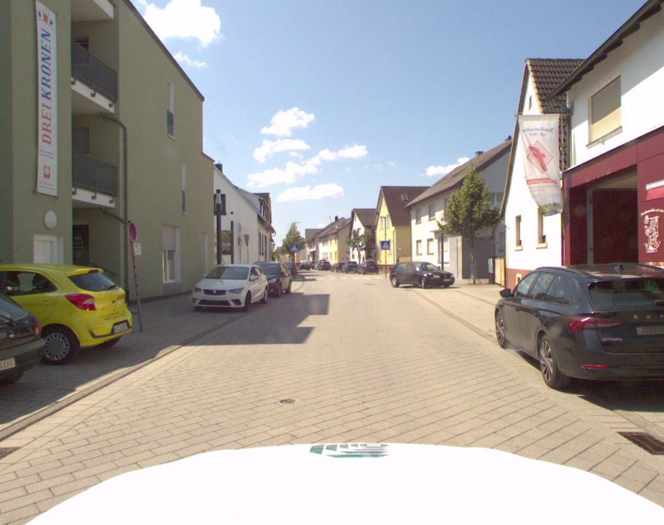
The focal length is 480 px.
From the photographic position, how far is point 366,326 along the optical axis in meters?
11.1

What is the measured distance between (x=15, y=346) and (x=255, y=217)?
32125mm

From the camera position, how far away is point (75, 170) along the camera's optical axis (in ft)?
44.9

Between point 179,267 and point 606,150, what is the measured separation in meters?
16.4

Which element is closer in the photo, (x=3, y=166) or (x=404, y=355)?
(x=404, y=355)

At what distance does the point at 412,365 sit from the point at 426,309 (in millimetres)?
8753

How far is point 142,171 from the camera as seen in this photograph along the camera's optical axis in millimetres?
17326

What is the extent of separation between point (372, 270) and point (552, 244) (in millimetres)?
36444

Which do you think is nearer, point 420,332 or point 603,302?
point 603,302

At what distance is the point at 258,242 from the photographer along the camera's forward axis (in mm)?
37646

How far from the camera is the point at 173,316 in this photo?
13737 mm

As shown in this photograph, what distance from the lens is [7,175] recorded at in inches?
438

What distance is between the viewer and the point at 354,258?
237 feet

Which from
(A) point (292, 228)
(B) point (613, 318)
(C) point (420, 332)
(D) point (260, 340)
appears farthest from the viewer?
(A) point (292, 228)

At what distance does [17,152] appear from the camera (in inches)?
442

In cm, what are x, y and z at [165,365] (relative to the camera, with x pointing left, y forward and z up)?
(255, 743, -155)

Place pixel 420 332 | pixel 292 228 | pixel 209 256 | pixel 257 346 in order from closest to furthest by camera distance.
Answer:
pixel 257 346 < pixel 420 332 < pixel 209 256 < pixel 292 228

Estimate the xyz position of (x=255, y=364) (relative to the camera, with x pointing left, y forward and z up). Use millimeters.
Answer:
(1137, 7238, -1504)

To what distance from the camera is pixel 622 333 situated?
502 centimetres

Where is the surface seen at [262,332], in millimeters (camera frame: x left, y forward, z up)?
(1486, 10409, -1497)

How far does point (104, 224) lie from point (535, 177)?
13.7m

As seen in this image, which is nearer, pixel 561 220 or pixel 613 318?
pixel 613 318

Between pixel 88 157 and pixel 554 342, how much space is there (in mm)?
15331
